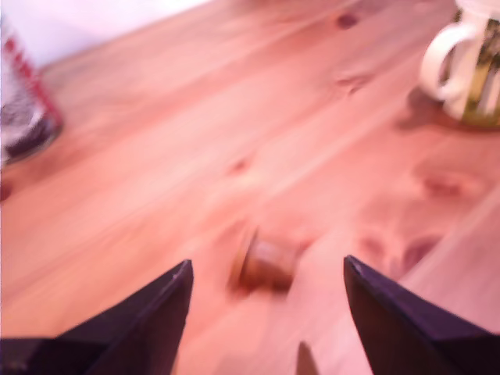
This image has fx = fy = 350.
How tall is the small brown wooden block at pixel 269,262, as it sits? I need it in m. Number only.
0.028
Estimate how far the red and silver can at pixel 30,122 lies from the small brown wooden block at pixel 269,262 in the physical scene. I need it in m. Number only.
0.245
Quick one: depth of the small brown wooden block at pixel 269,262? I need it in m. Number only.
0.180
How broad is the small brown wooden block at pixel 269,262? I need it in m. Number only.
0.032
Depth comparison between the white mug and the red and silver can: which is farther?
red and silver can
